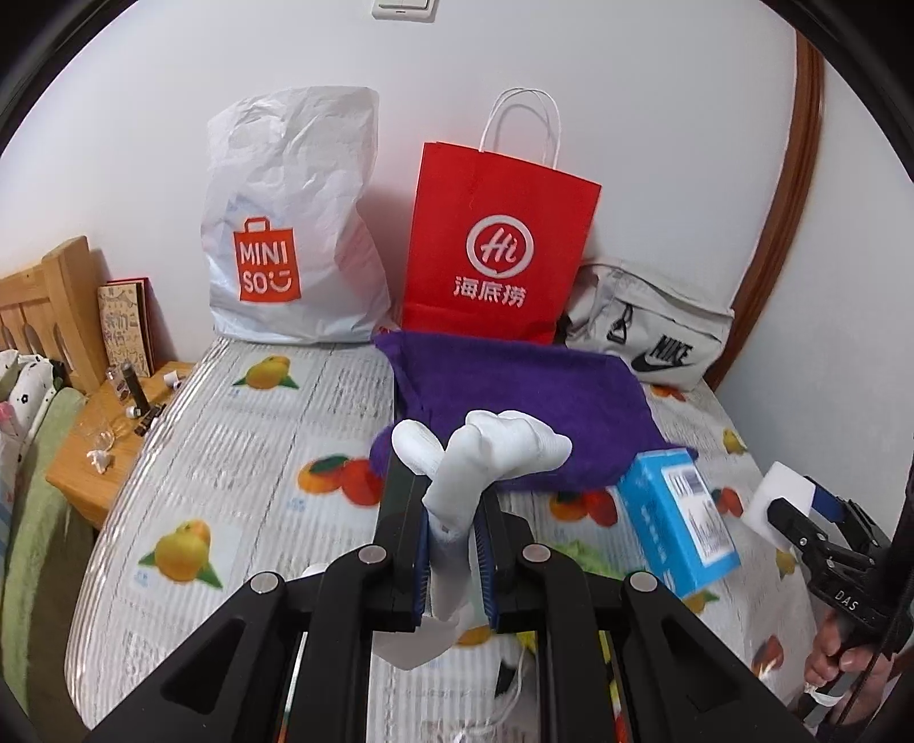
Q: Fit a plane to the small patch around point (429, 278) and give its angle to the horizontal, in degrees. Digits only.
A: 89
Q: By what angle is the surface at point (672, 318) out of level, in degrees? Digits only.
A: 56
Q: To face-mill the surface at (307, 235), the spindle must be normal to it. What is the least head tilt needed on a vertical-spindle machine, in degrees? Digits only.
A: 81
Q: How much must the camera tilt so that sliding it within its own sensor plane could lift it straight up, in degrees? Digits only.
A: 37
